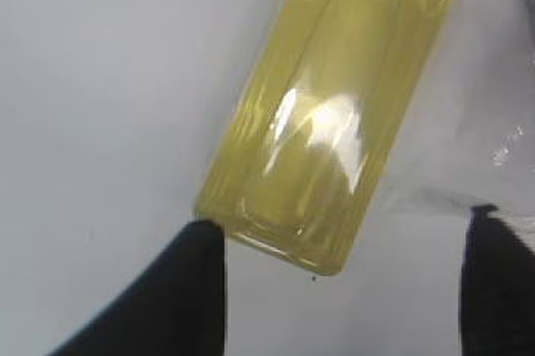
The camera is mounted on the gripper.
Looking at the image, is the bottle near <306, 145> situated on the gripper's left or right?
Hmm, left.
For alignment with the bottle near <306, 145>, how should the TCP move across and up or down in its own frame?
Move the gripper 1.1 centimeters left and 4.7 centimeters down.
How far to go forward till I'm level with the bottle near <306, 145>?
Still 14.2 centimeters.
